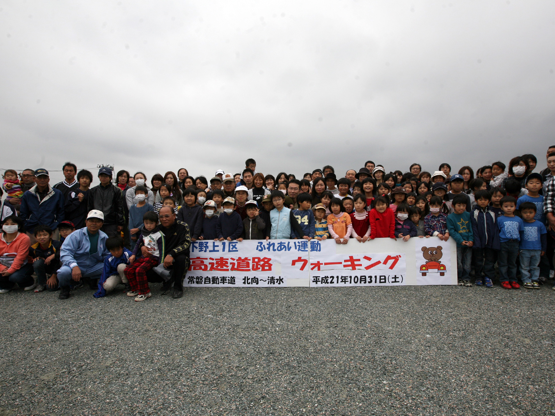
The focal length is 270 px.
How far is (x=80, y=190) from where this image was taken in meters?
6.50

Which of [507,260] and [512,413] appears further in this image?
[507,260]

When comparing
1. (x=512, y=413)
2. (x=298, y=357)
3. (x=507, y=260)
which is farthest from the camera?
(x=507, y=260)

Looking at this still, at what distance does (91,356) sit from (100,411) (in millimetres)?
1002

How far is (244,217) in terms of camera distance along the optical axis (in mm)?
6096

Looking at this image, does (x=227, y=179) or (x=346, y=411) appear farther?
(x=227, y=179)

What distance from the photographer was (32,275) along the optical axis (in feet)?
20.9

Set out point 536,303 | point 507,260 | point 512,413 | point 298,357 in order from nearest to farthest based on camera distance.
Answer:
point 512,413
point 298,357
point 536,303
point 507,260

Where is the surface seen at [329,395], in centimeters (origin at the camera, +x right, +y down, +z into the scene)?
(46, 166, 236)

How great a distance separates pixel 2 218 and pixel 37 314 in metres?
2.95

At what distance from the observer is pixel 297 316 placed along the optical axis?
397 cm

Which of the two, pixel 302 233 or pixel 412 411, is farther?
pixel 302 233

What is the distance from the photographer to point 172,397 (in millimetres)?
2397

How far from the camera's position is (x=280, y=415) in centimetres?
217

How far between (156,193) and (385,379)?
653 centimetres

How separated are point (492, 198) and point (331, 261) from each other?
3.55 meters

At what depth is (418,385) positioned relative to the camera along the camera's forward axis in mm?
2451

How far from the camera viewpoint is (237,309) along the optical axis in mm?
4313

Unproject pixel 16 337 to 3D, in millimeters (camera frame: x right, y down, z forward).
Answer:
(-3394, 1687, 3595)

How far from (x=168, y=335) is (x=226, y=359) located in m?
1.03

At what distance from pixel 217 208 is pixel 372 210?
348cm

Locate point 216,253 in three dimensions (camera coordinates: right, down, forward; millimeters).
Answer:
(-1283, 966, 5711)

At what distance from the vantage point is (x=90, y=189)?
646cm
